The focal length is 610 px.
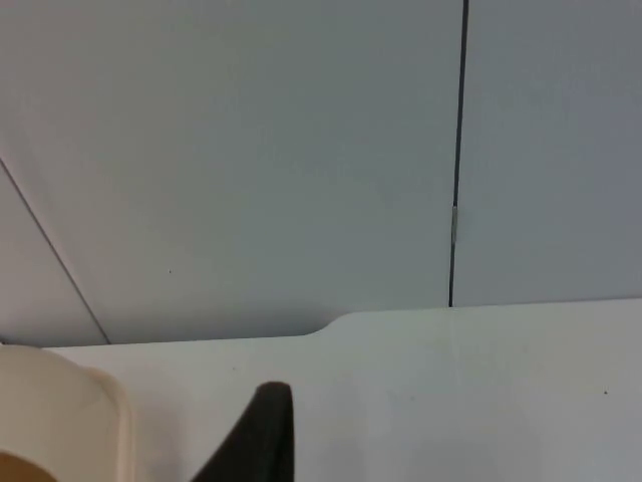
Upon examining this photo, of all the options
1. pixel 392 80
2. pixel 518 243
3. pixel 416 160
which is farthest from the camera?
pixel 518 243

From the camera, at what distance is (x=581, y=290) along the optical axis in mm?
641

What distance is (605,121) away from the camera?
0.49 meters

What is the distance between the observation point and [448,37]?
17.24 inches

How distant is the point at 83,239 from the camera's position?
0.60 meters

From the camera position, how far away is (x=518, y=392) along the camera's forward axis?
0.58 metres

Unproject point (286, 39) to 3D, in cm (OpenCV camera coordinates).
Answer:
(-2.4, -15.8, 44.4)

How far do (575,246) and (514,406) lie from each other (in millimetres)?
164

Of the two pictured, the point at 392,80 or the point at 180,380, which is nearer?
the point at 392,80

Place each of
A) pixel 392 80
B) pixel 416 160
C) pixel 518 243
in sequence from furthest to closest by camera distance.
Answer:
pixel 518 243 → pixel 416 160 → pixel 392 80

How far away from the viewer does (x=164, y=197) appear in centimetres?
56.1

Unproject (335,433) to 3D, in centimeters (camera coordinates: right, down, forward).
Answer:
(1.5, 16.3, 57.3)

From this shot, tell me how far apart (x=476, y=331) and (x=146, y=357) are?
35.4cm

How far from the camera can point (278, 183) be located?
54.4 cm

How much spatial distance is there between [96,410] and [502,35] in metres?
0.38

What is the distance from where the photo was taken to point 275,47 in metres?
0.45

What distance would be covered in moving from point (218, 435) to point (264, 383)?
69 mm

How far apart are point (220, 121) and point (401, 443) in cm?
32.6

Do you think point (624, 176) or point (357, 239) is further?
point (357, 239)

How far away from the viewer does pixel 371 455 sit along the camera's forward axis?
553mm

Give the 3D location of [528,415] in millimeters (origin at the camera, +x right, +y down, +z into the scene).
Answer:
(191, 143, 564)

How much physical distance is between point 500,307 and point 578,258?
0.317 ft

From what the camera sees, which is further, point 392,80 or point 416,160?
point 416,160
